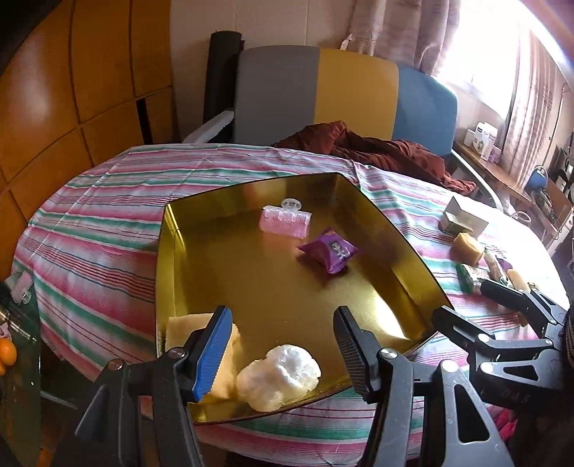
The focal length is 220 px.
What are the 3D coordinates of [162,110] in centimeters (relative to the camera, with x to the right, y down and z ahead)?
(-69.7, -81.7, 95.3)

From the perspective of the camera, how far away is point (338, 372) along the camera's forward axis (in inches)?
7.32

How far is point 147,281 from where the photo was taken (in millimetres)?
248

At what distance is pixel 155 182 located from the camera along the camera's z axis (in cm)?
41.2

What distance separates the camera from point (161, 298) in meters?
0.19

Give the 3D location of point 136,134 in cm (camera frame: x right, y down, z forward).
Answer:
(-74.0, -59.1, 83.0)

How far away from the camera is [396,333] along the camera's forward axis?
21.2 centimetres

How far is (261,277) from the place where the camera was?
0.848 feet

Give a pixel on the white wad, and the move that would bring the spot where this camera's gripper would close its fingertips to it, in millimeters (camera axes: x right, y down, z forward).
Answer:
(279, 378), offset (-2, 59, 13)

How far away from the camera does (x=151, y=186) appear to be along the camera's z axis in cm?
40.3

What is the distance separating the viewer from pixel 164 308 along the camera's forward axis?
0.615 ft

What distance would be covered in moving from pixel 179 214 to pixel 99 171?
0.50 metres

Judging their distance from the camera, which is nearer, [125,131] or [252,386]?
[252,386]

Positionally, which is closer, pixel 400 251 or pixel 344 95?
pixel 400 251

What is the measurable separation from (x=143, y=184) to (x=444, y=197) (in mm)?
724

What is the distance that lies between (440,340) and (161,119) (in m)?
1.46

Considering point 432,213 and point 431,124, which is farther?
point 431,124

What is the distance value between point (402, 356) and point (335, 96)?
40.89 inches
